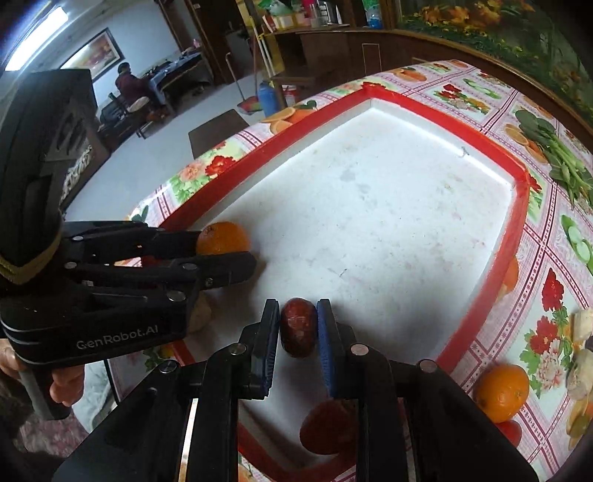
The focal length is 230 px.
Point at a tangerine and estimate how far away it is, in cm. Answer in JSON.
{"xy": [219, 238], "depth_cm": 13.6}
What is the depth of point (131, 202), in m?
1.713
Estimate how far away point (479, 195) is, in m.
0.144
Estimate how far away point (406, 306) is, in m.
0.122
